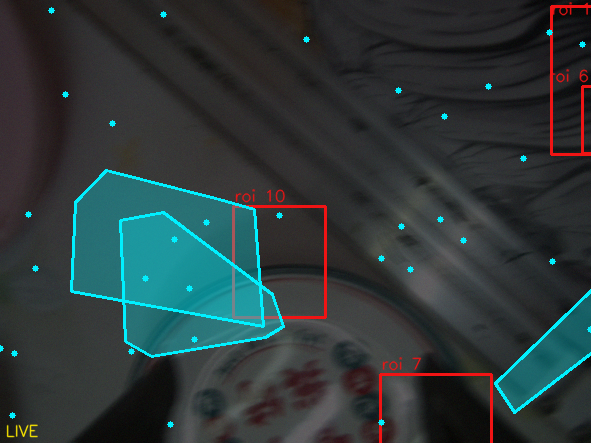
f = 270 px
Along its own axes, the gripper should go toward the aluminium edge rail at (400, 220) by 68mm to the right and 8mm up.
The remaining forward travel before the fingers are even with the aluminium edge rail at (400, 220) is 91mm.
